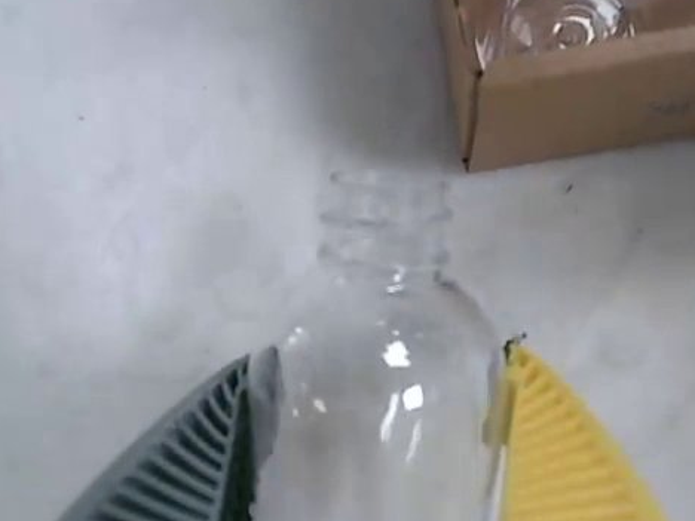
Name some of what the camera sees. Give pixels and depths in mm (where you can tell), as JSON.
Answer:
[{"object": "clear bottle", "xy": [382, 487]}, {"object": "uncapped bottle", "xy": [386, 242]}, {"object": "cardboard box", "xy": [620, 86], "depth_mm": 130}]

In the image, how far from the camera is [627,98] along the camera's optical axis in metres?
0.14

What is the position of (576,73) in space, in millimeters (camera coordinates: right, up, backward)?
(42, 34, -123)

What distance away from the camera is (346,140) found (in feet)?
0.56

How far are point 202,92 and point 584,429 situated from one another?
0.13m

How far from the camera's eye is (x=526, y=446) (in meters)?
0.10

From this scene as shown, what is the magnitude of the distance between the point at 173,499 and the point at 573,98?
103 millimetres

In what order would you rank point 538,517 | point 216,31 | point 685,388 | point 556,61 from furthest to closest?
point 216,31 → point 685,388 → point 556,61 → point 538,517

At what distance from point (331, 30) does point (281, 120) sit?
1.10 inches

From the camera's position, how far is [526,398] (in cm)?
11.4

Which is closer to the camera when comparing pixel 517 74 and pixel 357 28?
pixel 517 74

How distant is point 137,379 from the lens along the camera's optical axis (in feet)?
0.55

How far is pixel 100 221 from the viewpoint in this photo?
0.18 meters

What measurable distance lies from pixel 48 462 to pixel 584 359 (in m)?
0.13

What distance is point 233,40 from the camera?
0.598 feet

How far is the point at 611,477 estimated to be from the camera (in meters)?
0.10

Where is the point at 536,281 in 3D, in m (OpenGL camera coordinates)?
(0.045, -0.005, -0.158)

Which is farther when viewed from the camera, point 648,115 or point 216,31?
point 216,31
